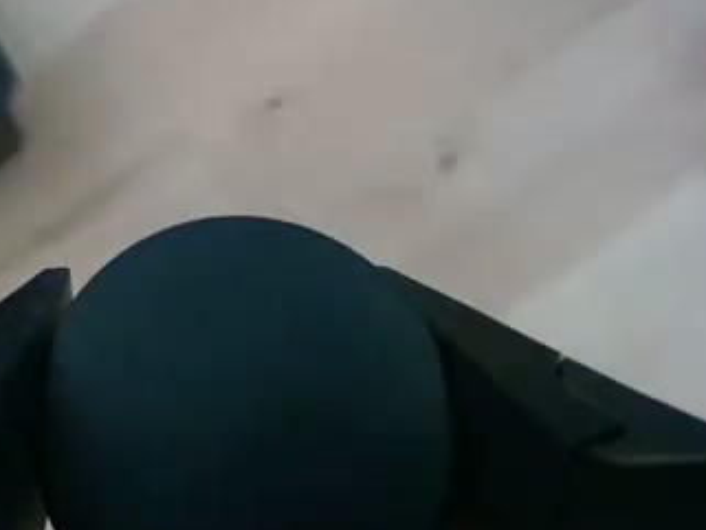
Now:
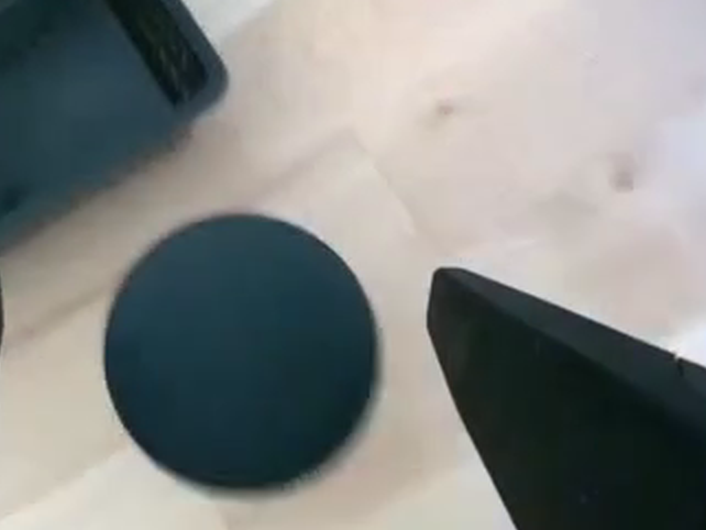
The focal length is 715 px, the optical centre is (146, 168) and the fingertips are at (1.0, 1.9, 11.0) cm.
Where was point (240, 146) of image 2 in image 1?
[76, 153]
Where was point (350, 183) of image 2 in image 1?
[183, 181]
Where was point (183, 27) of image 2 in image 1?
out of view
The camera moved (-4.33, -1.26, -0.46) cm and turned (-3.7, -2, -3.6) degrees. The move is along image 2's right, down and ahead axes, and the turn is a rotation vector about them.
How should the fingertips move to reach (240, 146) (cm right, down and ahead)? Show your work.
Match in image 1: (76, 153)
Lens distortion: small
Corrected for the turn = (76, 153) rotated by (3.7, 2, 3.6) degrees = (103, 103)
Disparity in x = 103 − 240 = -137 px
Pixels from centre = 103 − 146 = -43 px
Depth = (focal length × move right − pixels from centre × move ahead) ÷ disparity = (715 × (-4.33) − (-43) × (-0.46)) ÷ (-137) = (-3095.95 − 19.78) ÷ (-137) = -3115.73 ÷ (-137) = 22.7 cm
Right of the camera = (x − centre x) × depth ÷ focal length = (240 − 146) × 22.7 ÷ 715 = 3.0 cm
Down from the camera = (y − centre y) × depth ÷ focal length = (146 − 168) × 22.7 ÷ 715 = -0.7 cm
From the fingertips = (right, down, depth) − fingertips = (3.0, -0.7, 22.7) − (1.0, 1.9, 11.0) = (2.0, -2.6, 11.7) cm
If I closed now, would that point be between the fingertips? no
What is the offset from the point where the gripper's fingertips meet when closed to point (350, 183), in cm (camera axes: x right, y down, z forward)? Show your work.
Match in image 1: (183, 181)
Lens distortion: small
Corrected for the turn = (183, 181) rotated by (3.7, 2, 3.6) degrees = (209, 138)
Disparity in x = 209 − 350 = -141 px
Pixels from centre = 209 − 146 = 63 px
Depth = (focal length × move right − pixels from centre × move ahead) ÷ disparity = (715 × (-4.33) − 63 × (-0.46)) ÷ (-141) = (-3095.95 − (-28.98)) ÷ (-141) = -3066.97 ÷ (-141) = 21.8 cm
Right of the camera = (x − centre x) × depth ÷ focal length = (350 − 146) × 21.8 ÷ 715 = 6.2 cm
Down from the camera = (y − centre y) × depth ÷ focal length = (183 − 168) × 21.8 ÷ 715 = 0.5 cm
From the fingertips = (right, down, depth) − fingertips = (6.2, 0.5, 21.8) − (1.0, 1.9, 11.0) = (5.2, -1.4, 10.8) cm
If I closed now, would that point be between the fingertips? no
